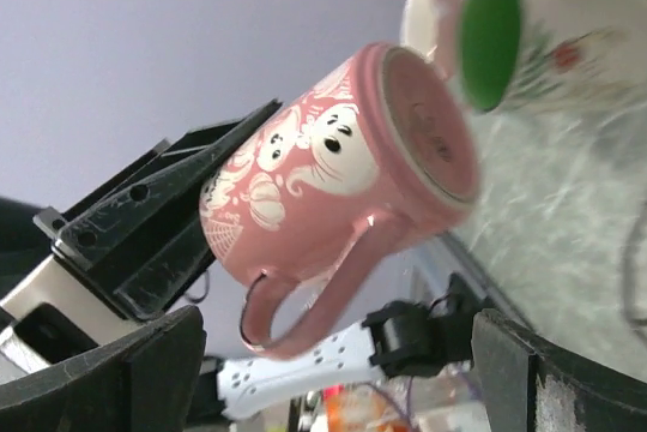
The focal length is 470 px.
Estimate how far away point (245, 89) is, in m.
0.655
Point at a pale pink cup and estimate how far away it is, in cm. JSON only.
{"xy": [362, 169], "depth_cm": 17.6}
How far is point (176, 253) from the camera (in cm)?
24.2
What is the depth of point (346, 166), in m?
0.178
